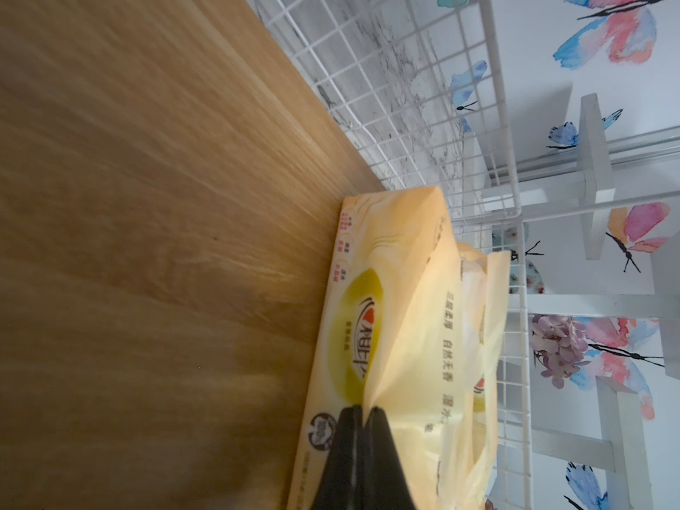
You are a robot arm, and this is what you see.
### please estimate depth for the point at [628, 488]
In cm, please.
23.8cm

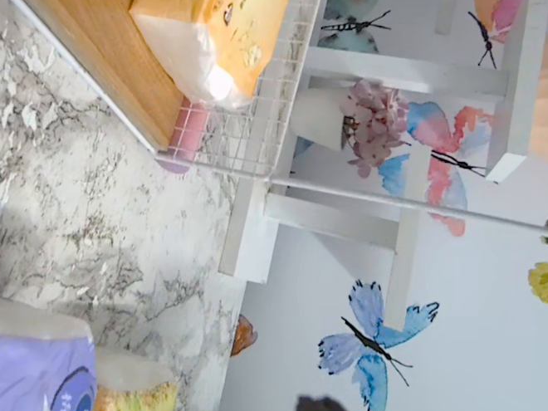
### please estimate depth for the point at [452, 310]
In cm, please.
69.8cm

